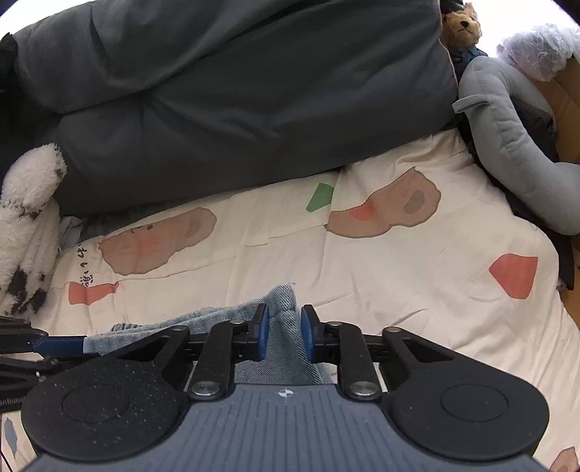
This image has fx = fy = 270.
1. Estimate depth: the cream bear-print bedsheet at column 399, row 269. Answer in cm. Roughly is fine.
It's 27cm away.
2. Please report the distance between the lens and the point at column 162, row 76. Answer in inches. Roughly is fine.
Looks like 10in.
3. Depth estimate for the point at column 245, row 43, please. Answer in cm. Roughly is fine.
25cm from the camera.
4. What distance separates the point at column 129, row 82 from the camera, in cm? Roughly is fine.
Depth: 26cm.
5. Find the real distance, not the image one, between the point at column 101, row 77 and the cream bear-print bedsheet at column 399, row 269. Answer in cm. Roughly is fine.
I'd say 45cm.
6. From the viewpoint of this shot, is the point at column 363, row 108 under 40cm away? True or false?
true
